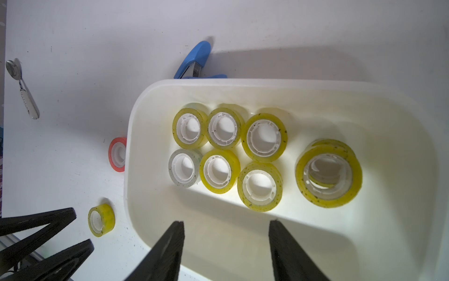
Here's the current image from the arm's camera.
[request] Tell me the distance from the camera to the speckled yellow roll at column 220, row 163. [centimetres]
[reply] 20.2 cm
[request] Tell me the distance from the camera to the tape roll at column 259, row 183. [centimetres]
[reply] 18.7 cm
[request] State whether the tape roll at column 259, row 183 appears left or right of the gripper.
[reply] Right
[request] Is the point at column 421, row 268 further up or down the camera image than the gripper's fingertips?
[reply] Down
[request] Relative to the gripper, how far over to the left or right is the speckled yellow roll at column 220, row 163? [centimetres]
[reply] Left 0.6 cm
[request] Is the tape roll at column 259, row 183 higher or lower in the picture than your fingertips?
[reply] Higher
